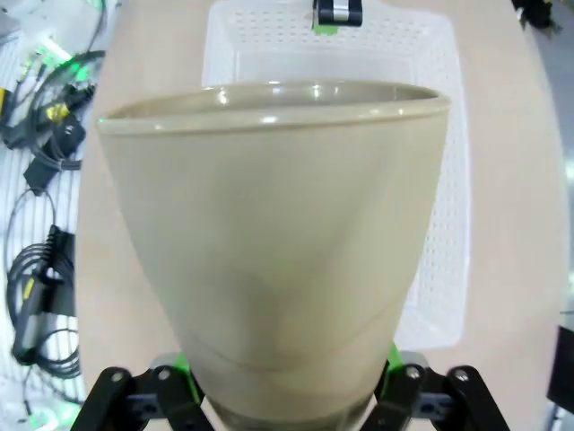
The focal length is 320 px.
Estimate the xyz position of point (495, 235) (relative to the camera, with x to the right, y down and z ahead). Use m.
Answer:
(0.228, 0.010, 0.310)

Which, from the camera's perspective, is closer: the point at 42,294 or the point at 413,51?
the point at 413,51

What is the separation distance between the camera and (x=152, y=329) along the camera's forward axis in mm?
304

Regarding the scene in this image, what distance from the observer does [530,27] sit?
33.5cm

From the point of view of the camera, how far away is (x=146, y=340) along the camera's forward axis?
0.303m

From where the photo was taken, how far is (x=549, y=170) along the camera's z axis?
316 millimetres

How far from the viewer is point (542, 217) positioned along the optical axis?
0.312m

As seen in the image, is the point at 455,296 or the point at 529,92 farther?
the point at 529,92

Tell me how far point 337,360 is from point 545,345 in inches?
15.92

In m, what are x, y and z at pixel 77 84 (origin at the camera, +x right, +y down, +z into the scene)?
(-0.372, -0.250, 0.451)

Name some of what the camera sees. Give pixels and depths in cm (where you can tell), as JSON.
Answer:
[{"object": "basket", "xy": [440, 225]}, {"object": "cup", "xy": [269, 241], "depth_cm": 5.3}]

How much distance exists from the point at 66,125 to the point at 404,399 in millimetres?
595

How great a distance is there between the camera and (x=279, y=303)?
60 millimetres

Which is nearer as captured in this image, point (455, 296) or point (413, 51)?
point (455, 296)

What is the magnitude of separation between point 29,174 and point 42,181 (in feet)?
0.139

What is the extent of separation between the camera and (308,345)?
6.8 cm

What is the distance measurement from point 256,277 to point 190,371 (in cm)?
6.5

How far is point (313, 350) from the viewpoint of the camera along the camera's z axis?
0.226ft
